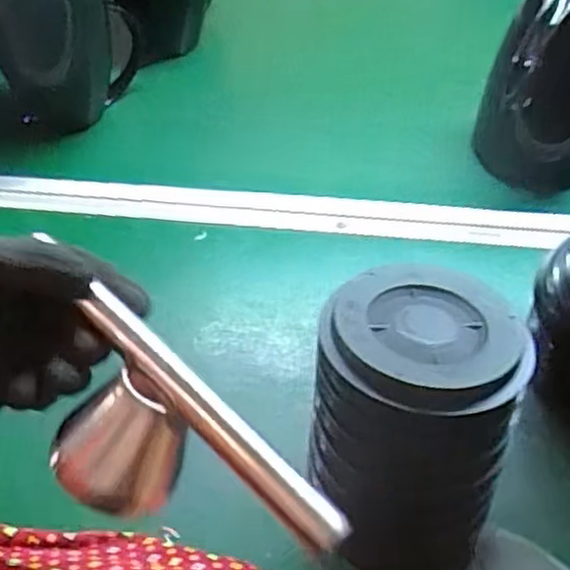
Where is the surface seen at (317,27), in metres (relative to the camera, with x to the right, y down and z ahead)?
(0.044, -0.349, 0.928)

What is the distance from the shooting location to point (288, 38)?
914 millimetres

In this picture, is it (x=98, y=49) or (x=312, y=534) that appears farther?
(x=98, y=49)

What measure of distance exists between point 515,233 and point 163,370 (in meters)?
0.46

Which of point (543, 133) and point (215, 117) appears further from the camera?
point (215, 117)

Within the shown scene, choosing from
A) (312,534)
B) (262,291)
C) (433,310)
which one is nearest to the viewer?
(312,534)

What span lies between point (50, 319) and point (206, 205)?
374 millimetres

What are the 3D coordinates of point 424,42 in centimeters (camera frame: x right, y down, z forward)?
(18.1, -31.5, 89.3)

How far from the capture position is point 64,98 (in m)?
0.75

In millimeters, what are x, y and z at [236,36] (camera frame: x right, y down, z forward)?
(-64, -329, 904)

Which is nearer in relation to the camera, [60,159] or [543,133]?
[543,133]

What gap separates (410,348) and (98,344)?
0.586 feet

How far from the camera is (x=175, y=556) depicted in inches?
15.47

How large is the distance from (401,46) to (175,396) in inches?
28.54

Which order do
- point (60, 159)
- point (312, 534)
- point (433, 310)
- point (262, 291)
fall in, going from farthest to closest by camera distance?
point (60, 159), point (262, 291), point (433, 310), point (312, 534)

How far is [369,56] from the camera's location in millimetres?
873

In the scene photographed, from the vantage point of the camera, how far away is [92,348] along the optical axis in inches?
12.30

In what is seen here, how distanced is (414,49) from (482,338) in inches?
23.07

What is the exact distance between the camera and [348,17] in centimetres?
94.5

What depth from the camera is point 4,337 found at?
323 mm

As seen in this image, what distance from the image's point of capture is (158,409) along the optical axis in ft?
0.96

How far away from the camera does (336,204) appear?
68.4 centimetres

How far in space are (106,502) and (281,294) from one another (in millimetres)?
333
